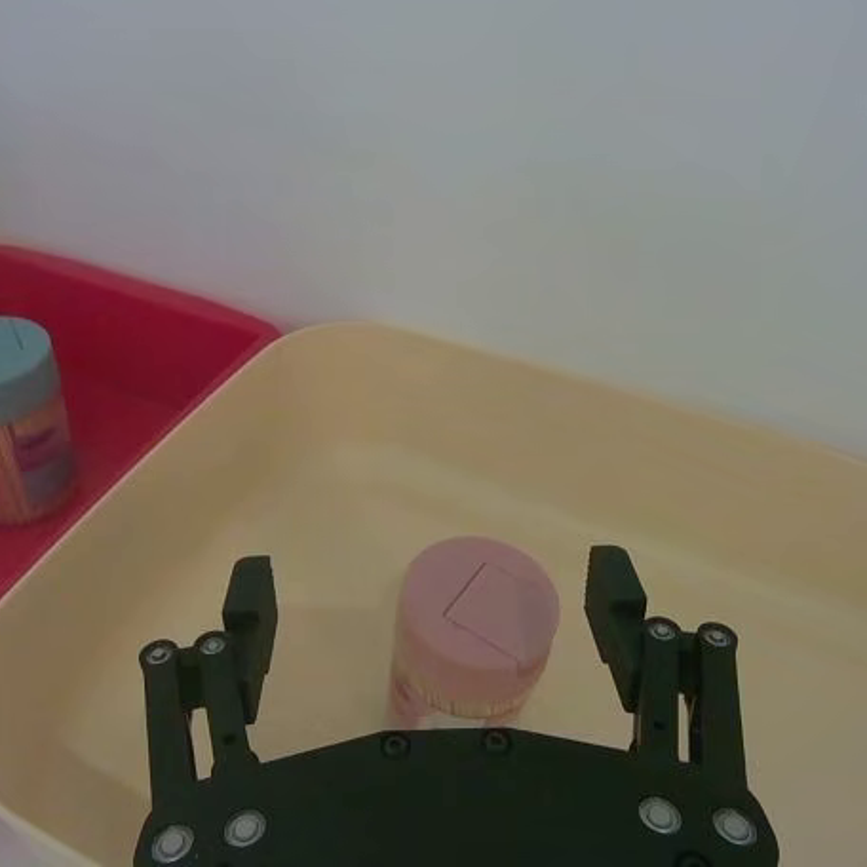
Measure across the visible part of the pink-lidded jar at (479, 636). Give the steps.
Physical size ≈ 4.5 cm
Opposite edges: (396, 628), (551, 644)
Size in pixels = √((551 - 396)² + (644 - 628)²) = 156 px
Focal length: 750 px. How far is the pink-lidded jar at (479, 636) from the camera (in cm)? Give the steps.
Depth = focal length · physical size / size in pixels = 750 · 4.5 / 156 = 21.6 cm
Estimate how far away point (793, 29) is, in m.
0.234
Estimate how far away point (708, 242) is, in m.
0.282
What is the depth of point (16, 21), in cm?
33.1
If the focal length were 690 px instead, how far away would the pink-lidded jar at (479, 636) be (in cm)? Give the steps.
Depth = focal length · physical size / size in pixels = 690 · 4.5 / 156 = 19.9 cm
